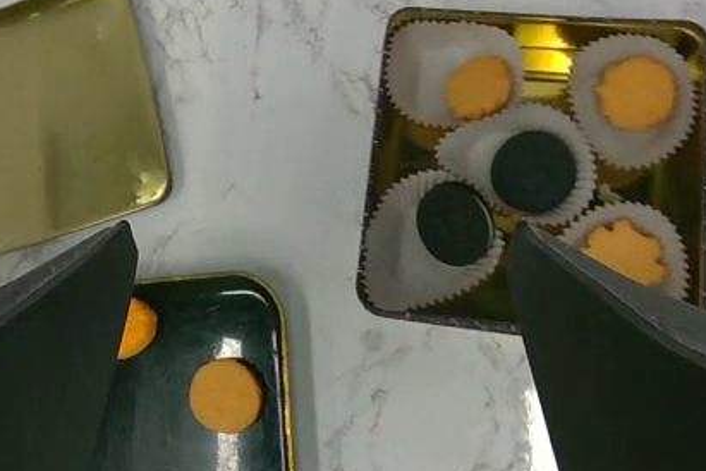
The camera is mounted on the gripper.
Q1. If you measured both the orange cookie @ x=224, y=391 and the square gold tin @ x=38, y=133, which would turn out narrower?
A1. orange cookie

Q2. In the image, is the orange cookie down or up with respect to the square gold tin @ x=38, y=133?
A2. down

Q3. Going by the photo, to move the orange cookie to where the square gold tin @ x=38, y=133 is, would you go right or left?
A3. left

